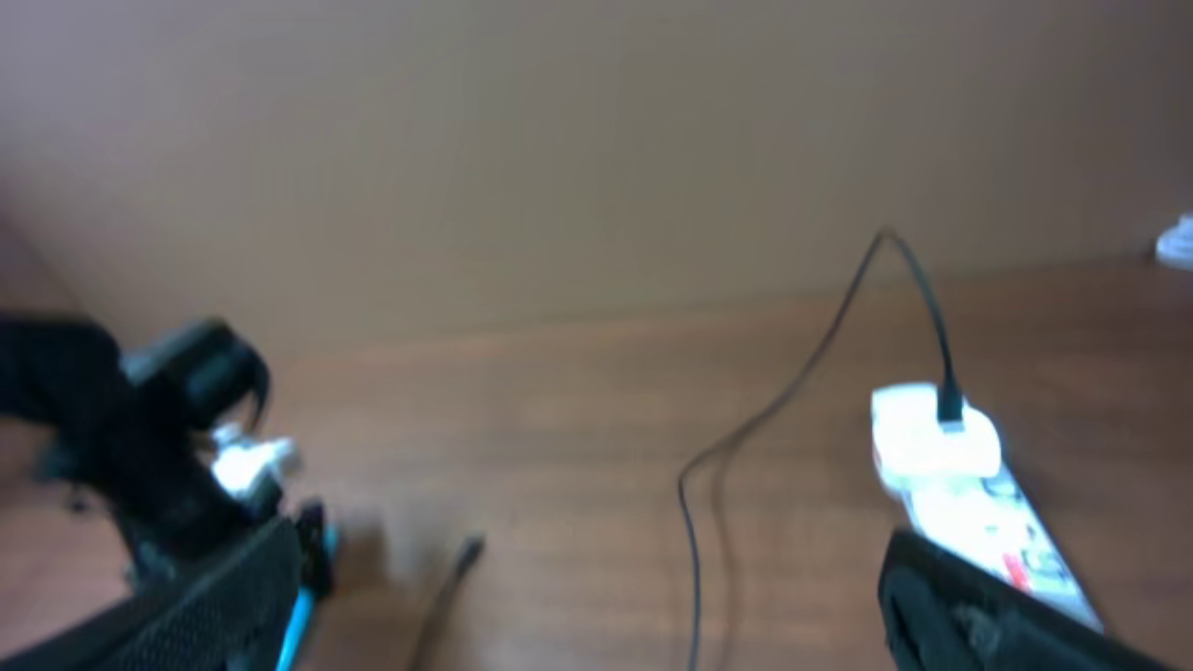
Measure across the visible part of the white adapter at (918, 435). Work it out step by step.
Physical size ≈ 7.0 cm
Edges: (875, 443), (990, 422)
Apparent size = sqrt((990 - 875)^2 + (443 - 422)^2) = 117 px
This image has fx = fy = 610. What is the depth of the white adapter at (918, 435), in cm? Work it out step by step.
Depth = focal length * physical size / apparent size = 610 * 7.0 / 117 = 36.5 cm
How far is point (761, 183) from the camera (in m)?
0.592
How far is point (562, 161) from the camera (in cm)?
62.2
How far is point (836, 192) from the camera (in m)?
0.583
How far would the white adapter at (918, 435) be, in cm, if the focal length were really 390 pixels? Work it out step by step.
Depth = focal length * physical size / apparent size = 390 * 7.0 / 117 = 23.3 cm
